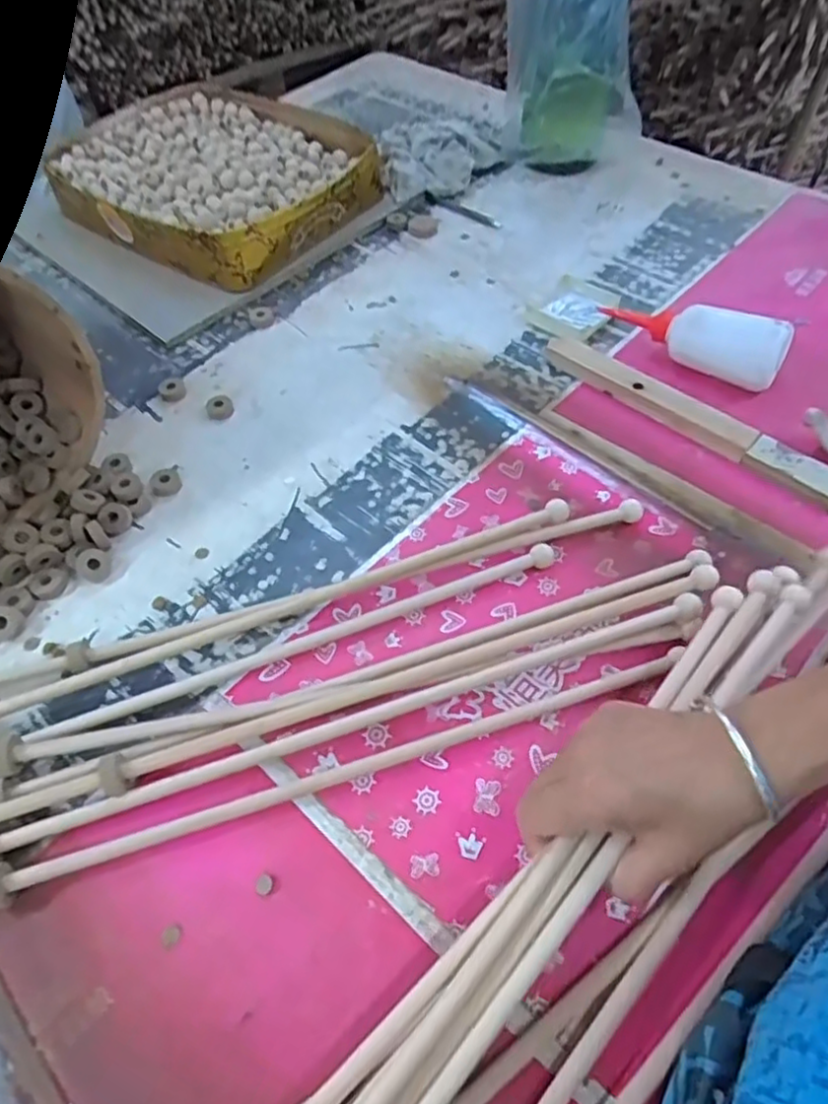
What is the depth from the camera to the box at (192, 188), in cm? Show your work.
Opposite edges: (43, 158), (383, 190)
Actual span parallel to the image plane ≈ 43.5 cm
Span in pixels = √((383 - 43)² + (190 - 158)²) = 342 px
Focal length ≈ 670 px
Depth = focal length · actual span / span in pixels = 670 · 43.5 / 342 = 85.2 cm
